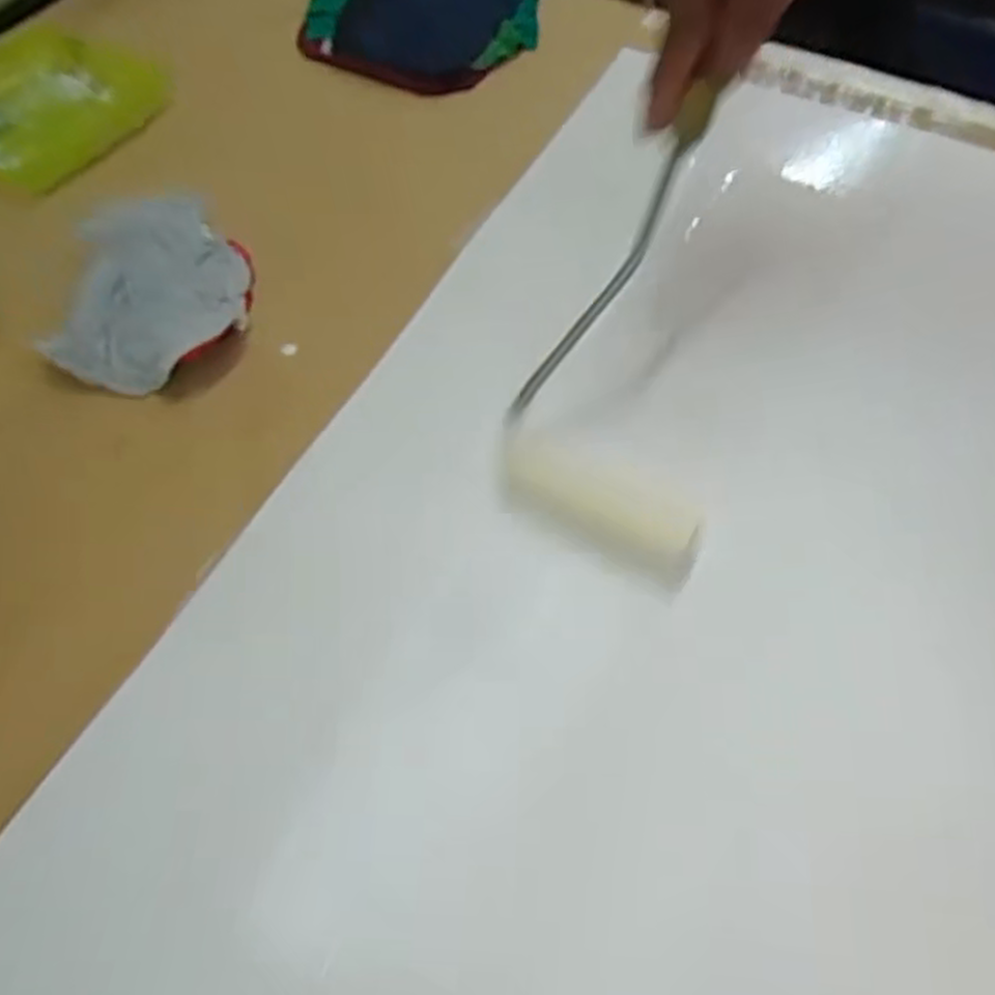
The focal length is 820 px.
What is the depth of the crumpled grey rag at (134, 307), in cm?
47.5
